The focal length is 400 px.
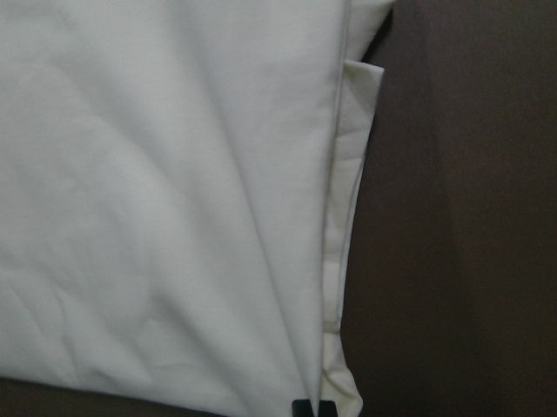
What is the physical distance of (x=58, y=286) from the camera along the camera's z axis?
8.94 inches

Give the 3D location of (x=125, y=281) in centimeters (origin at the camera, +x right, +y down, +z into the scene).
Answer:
(-8.2, 4.0, 21.4)

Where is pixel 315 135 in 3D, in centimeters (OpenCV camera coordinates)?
(1.6, -3.2, 18.0)

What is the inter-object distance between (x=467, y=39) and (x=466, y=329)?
124 millimetres

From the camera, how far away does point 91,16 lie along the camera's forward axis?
208 millimetres

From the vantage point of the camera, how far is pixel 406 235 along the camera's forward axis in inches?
7.04

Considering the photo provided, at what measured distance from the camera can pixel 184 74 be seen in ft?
0.645

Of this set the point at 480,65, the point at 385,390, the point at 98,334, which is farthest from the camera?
the point at 98,334

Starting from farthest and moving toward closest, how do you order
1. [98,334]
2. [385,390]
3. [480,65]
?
[98,334] → [385,390] → [480,65]

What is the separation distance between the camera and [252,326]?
18.7 cm

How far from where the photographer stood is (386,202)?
0.180m

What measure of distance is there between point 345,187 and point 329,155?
16mm

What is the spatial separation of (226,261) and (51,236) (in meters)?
0.108

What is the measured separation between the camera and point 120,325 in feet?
0.710

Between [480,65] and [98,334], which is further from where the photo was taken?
[98,334]

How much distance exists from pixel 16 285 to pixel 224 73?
6.77 inches

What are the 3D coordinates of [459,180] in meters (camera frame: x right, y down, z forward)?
(0.077, -0.012, 0.172)

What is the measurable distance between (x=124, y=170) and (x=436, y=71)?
157 millimetres

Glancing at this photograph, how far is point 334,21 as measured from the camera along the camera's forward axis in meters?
0.174

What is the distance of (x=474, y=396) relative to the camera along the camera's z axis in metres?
0.177

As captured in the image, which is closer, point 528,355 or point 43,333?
point 528,355
